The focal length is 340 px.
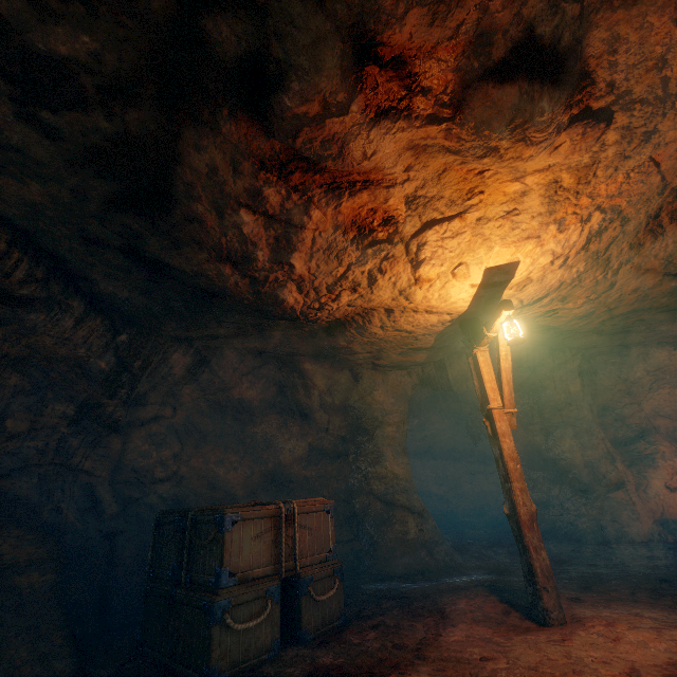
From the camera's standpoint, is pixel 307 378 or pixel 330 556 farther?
pixel 307 378

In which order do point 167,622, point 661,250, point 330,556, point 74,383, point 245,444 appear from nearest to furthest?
point 167,622 < point 330,556 < point 661,250 < point 74,383 < point 245,444

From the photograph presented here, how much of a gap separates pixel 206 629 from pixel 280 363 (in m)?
5.75

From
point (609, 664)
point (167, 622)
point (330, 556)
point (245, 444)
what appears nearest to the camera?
point (609, 664)

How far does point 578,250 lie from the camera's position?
5344mm

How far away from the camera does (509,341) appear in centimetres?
479

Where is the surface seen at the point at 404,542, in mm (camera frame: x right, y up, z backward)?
(1585, -4883, -8117)

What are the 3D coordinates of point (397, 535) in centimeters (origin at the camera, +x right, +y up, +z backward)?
(142, -478, -820)

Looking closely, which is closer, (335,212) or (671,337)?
(335,212)

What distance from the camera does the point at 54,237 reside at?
4547 mm

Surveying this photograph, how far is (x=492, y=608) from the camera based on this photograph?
5.22 meters

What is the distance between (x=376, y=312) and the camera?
623 cm

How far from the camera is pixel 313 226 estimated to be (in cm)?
425

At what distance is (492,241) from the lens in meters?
4.77

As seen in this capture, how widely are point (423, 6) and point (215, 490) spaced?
883cm

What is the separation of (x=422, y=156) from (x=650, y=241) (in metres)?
4.73

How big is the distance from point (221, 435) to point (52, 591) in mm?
4380

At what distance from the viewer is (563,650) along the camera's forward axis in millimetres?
3648

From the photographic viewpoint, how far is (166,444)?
7746 mm

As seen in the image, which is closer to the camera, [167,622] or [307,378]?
[167,622]

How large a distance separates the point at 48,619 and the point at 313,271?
18.5 feet

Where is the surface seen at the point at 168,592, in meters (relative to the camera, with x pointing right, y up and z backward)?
(-2.30, -3.45, -4.59)

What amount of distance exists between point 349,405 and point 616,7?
28.5 ft
